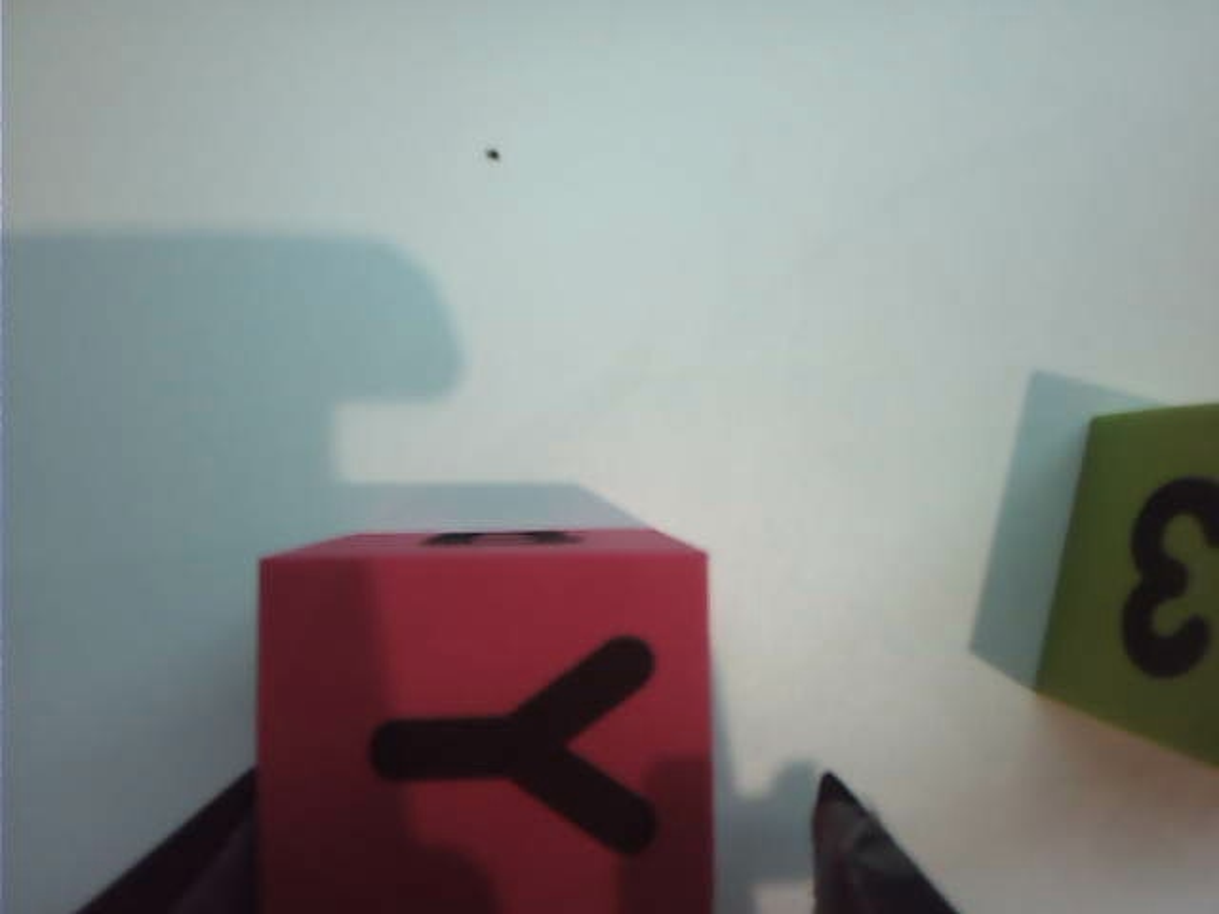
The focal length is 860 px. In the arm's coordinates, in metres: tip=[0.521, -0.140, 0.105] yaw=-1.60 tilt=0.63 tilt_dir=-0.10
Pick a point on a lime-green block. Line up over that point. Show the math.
Lime-green block: pixel (1134, 581)
Where the gripper would land: (541, 805)
Offset right in the image ~ 0.089 m
Offset up in the image ~ 0.026 m
Image right, in the arm's axes = (cos(yaw), sin(yaw)) = (cos(-1.60), sin(-1.60)) = (-0.029, -1.000)
Image up, in the arm's axes = (-sin(yaw), cos(yaw)) = (1.000, -0.029)
Move = offset right * image right + offset up * image up = 0.089 * (-0.029, -1.000) + 0.026 * (1.000, -0.029) = (0.023, -0.090) m
New position = tip + move = (0.521, -0.140) + (0.023, -0.090) = (0.544, -0.230) m
Length of the move = sqrt(0.023**2 + (-0.090)**2) = 0.093 m
Lined up to begin with (within 0.02 m)? 0.093 >= 0.02, so no
